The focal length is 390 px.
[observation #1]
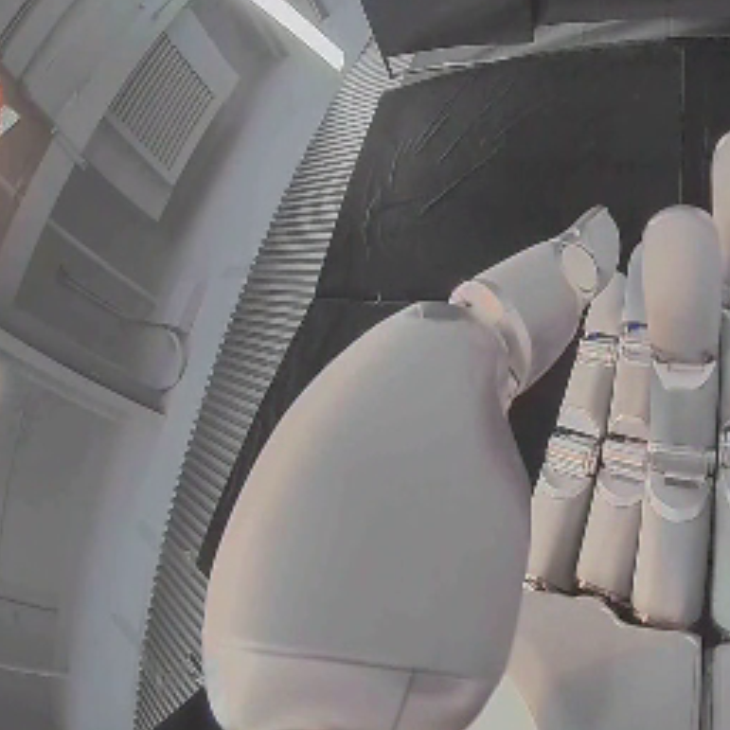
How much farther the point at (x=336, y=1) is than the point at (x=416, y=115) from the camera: 1.0 m.
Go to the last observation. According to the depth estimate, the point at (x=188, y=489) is 1.5 m from the camera.
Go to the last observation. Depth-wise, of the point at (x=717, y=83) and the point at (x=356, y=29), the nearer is the point at (x=717, y=83).
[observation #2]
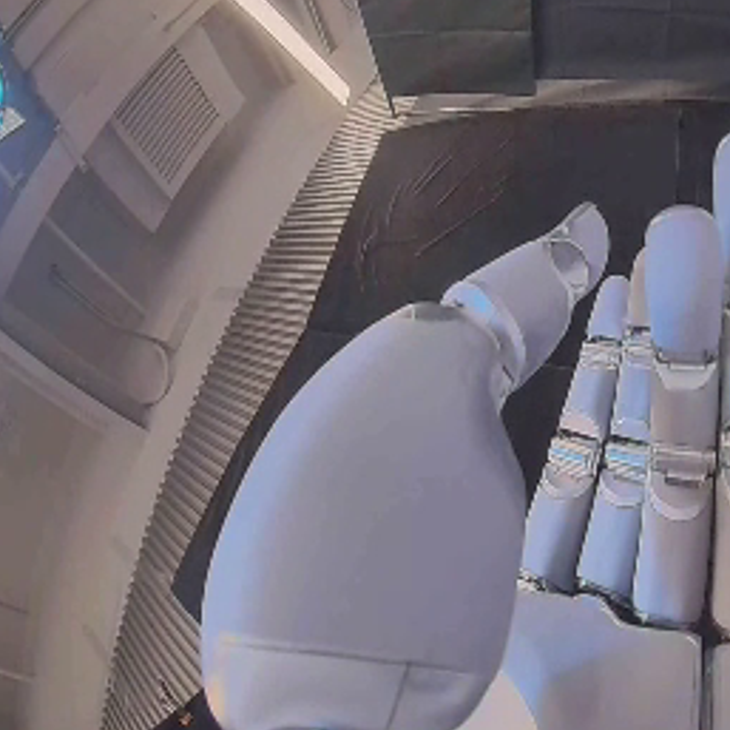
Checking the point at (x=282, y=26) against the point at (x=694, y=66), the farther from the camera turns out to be the point at (x=282, y=26).
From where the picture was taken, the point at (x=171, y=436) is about 1.6 m away.
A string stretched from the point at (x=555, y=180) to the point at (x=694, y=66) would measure 0.6 m.
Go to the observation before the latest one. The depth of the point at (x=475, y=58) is 1.2 m.
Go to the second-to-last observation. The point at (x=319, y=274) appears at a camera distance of 1.4 m.
